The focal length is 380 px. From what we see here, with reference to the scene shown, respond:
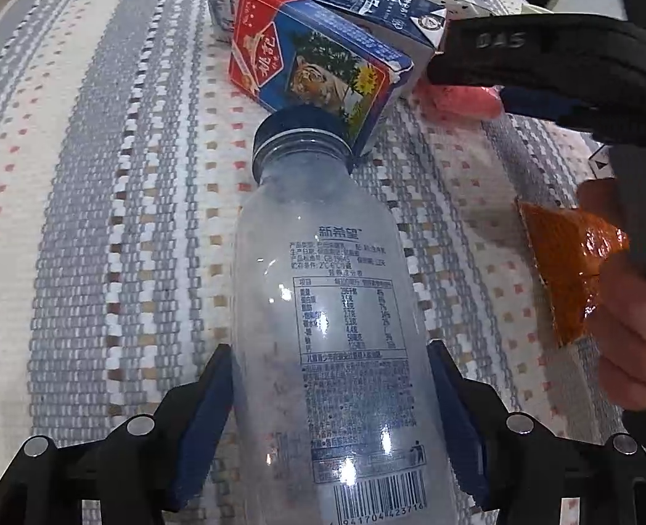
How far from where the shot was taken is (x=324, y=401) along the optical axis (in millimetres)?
80

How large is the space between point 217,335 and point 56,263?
7.3 cm

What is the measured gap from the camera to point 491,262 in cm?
17.1

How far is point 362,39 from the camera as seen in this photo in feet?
0.431

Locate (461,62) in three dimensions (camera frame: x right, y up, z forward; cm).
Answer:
(5.2, 7.6, 12.3)

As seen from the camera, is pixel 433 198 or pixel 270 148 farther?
pixel 433 198

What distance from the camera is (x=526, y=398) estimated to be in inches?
5.62

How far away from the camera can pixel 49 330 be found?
11.3 centimetres

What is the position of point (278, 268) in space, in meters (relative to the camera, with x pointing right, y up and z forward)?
(-0.011, -0.002, 0.096)

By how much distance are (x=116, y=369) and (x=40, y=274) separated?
0.052 meters

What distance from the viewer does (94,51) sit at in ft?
0.589

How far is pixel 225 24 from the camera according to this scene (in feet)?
0.609

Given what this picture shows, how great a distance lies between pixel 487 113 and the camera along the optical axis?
0.201m

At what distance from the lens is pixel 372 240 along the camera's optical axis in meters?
0.103

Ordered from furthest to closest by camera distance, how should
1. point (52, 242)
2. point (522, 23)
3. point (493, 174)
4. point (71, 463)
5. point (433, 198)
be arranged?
point (493, 174) → point (433, 198) → point (52, 242) → point (522, 23) → point (71, 463)

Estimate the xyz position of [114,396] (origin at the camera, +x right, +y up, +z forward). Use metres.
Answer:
(-0.071, -0.046, 0.111)

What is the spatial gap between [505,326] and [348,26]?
0.147 meters

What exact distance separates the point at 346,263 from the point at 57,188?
136mm

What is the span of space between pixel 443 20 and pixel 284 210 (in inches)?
5.89

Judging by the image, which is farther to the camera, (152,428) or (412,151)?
(412,151)

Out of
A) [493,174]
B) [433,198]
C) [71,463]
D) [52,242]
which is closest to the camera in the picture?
[71,463]

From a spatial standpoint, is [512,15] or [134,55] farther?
[134,55]

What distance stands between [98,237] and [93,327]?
37mm
